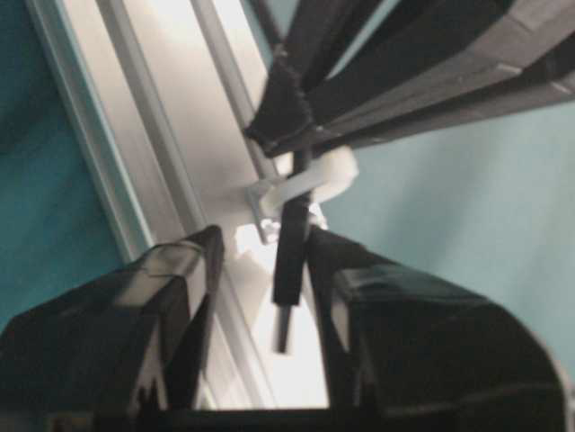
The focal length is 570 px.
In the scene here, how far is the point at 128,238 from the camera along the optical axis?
164 mm

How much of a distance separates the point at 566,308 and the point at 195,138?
0.733ft

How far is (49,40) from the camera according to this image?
15.9cm

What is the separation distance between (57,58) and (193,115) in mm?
41

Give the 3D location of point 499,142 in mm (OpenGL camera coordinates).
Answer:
(112, 35, -288)

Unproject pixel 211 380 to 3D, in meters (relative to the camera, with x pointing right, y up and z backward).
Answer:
(-0.018, -0.047, -0.158)

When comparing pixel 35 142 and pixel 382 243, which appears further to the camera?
pixel 382 243

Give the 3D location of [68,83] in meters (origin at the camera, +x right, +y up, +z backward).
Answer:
(-0.059, 0.036, -0.161)

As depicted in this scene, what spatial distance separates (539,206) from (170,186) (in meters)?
0.213

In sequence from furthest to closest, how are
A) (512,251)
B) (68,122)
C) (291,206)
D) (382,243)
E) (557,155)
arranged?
(557,155)
(512,251)
(382,243)
(68,122)
(291,206)

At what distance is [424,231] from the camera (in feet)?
0.820

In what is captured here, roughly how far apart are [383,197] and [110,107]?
4.96 inches

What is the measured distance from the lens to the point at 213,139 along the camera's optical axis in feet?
0.559

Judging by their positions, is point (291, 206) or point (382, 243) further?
point (382, 243)

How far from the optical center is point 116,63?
16.0cm

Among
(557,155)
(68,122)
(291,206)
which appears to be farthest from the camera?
(557,155)

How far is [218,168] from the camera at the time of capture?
6.67 inches

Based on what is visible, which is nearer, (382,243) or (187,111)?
(187,111)

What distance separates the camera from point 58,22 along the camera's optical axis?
155 millimetres

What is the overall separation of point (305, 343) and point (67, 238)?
0.261 ft

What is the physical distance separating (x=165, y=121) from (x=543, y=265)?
8.41 inches

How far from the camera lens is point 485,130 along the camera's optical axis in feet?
0.931

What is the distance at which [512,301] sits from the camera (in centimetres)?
27.1
